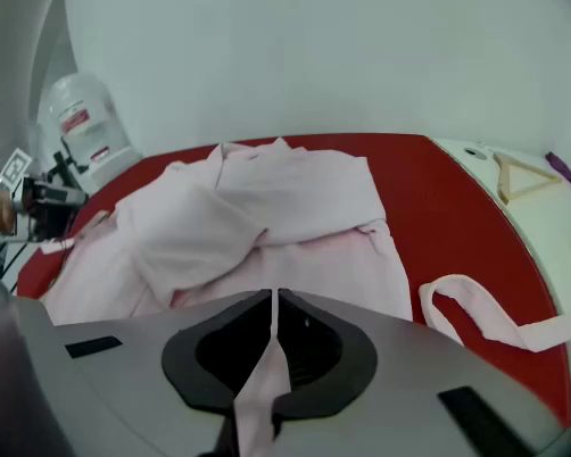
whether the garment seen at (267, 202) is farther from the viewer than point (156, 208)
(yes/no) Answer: no
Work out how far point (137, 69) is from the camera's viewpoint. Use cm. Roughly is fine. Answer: roughly 36 cm
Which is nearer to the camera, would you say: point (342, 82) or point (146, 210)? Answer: point (146, 210)
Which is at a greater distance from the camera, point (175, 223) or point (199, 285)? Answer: point (175, 223)
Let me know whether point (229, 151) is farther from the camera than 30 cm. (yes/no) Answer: yes
